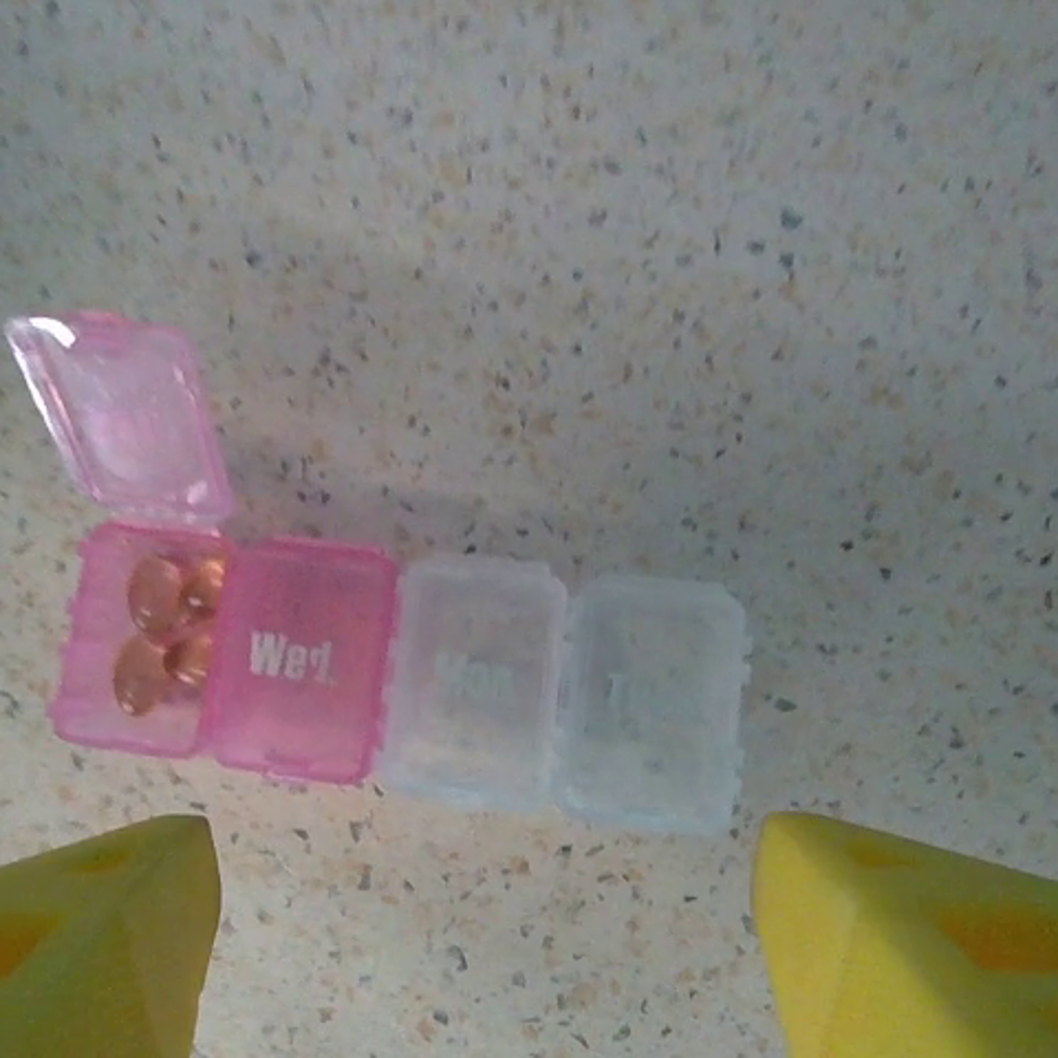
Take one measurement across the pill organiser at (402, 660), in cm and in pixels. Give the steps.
Physical span ≈ 11.3 cm
Edges: (96, 530), (748, 641)
Span in the image = √((748 − 96)² + (641 − 530)²) = 661 px
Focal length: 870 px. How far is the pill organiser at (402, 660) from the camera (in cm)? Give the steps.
Distance = focal length × physical span / span in the image = 870 × 11.3 / 661 = 14.9 cm
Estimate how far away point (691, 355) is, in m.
0.170
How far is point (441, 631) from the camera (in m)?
0.142
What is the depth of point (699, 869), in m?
0.154
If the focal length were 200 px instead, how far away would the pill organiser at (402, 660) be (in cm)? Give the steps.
Distance = focal length × physical span / span in the image = 200 × 11.3 / 661 = 3.4 cm
